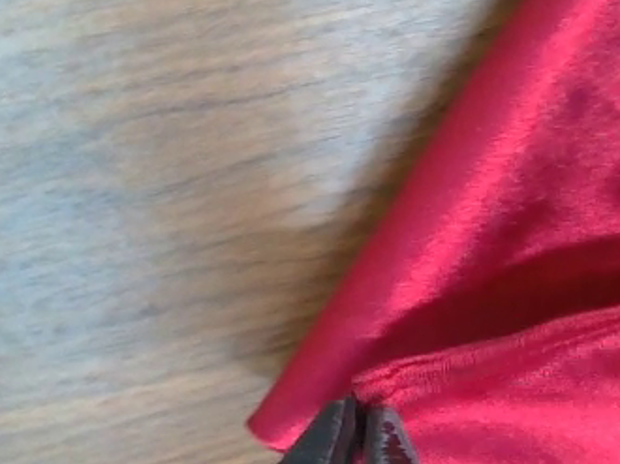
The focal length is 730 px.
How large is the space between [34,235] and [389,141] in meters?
0.085

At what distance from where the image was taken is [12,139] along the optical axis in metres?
0.170

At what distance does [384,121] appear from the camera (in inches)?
6.96

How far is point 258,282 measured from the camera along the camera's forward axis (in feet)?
0.610

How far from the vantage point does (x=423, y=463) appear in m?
0.193

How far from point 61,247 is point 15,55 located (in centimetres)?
4.3

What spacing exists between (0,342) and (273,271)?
0.067m

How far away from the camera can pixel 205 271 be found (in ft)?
0.602

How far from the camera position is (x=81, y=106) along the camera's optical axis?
0.555 ft

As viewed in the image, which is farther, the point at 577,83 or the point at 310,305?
the point at 310,305

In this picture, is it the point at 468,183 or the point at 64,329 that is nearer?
the point at 468,183

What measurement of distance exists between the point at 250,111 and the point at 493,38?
5.9 centimetres

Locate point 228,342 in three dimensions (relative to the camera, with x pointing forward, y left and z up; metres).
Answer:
(0.190, 0.021, -0.029)

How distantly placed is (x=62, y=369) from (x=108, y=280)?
0.026m

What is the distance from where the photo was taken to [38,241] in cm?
17.7

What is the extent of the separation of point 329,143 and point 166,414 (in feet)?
0.271

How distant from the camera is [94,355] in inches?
7.37

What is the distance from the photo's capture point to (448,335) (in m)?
0.186

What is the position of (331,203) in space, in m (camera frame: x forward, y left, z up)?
(0.182, -0.006, 0.007)

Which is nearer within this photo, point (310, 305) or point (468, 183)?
point (468, 183)

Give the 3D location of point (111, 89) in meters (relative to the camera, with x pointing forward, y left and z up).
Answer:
(0.169, 0.042, 0.031)
